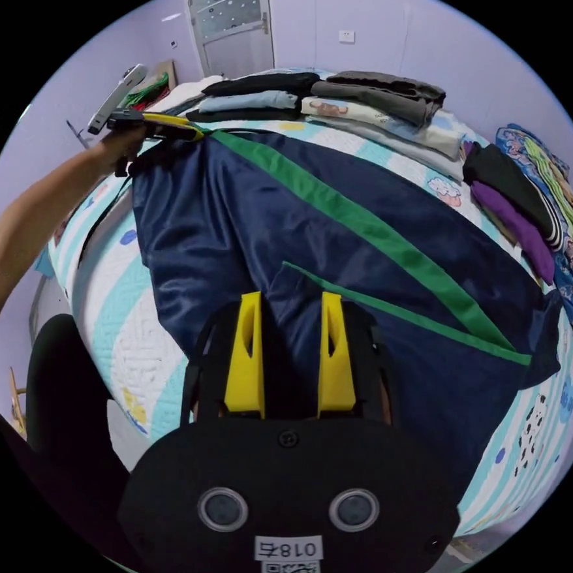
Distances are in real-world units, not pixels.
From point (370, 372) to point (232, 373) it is 5.7 centimetres.
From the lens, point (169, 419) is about 12.6 centimetres away.
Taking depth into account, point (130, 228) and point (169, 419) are 26.0 centimetres apart.
